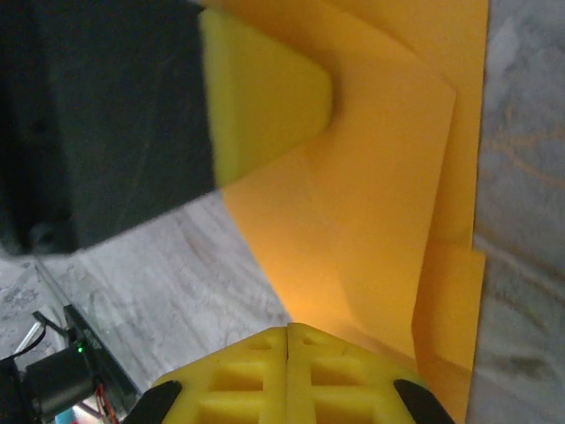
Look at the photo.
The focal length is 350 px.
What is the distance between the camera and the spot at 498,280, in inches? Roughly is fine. 3 in
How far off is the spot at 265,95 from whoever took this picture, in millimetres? 75 mm
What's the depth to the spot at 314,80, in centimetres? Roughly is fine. 9 cm
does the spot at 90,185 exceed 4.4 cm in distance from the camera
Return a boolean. true
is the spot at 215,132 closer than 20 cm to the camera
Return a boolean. true
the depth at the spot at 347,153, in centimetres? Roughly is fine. 10 cm
